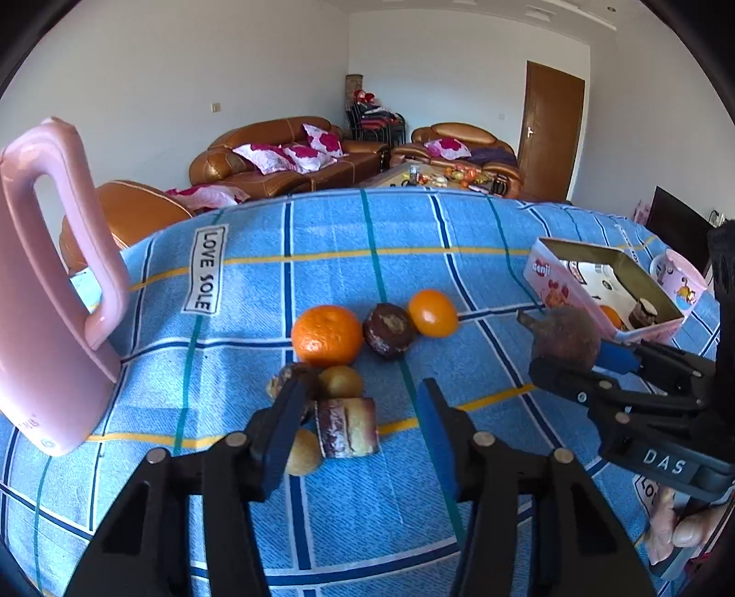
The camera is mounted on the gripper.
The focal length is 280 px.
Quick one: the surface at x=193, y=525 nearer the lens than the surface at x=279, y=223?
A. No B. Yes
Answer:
B. Yes
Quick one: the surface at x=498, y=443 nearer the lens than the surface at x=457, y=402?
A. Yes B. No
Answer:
A. Yes
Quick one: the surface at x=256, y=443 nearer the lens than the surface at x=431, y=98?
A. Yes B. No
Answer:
A. Yes
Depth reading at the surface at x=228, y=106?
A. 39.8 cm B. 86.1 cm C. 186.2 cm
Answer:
C. 186.2 cm
